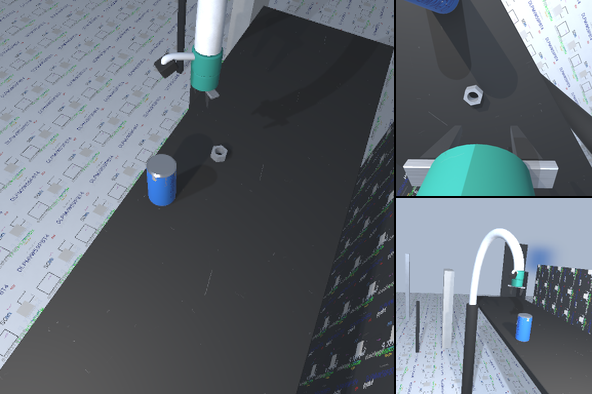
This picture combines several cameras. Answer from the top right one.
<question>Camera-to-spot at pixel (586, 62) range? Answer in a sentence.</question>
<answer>I'd say 40.1 inches.</answer>
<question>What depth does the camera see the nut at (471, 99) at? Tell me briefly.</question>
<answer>About 12.0 inches from the camera.</answer>
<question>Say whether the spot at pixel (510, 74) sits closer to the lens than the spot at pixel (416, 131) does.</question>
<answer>Yes</answer>
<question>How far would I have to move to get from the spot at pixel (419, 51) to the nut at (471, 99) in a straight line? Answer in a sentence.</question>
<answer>It's about 5.7 inches.</answer>
